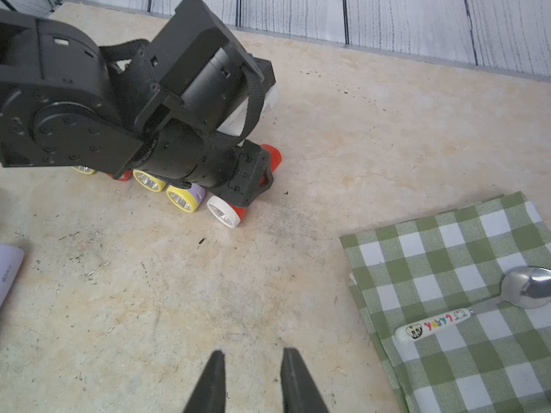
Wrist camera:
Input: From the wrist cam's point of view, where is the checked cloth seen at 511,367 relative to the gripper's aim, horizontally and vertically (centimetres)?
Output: right by 23.9, down by 16.3
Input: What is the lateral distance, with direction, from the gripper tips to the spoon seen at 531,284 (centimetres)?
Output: right by 27.3
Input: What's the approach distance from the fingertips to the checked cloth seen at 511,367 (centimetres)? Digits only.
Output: 10.7
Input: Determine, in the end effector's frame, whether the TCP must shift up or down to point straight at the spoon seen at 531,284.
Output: down
